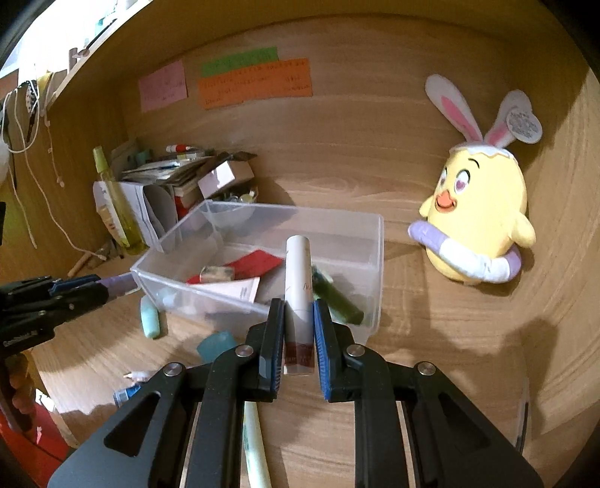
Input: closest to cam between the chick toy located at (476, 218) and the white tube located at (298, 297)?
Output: the white tube
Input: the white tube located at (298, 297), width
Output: 13mm
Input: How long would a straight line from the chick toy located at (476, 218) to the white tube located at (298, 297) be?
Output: 209mm
